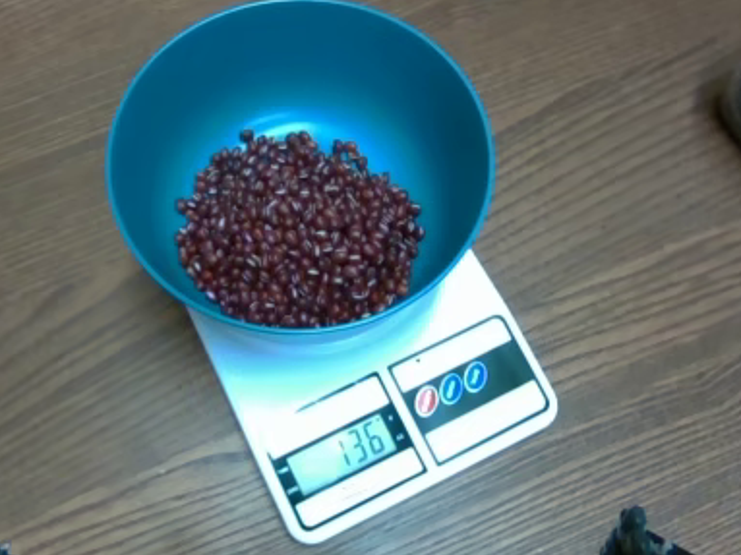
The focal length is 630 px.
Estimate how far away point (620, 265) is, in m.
0.366
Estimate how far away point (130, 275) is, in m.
0.366
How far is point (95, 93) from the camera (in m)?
0.410
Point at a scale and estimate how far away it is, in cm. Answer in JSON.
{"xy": [380, 407], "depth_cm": 32.0}
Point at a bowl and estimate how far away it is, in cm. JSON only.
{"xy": [287, 66], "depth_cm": 32.7}
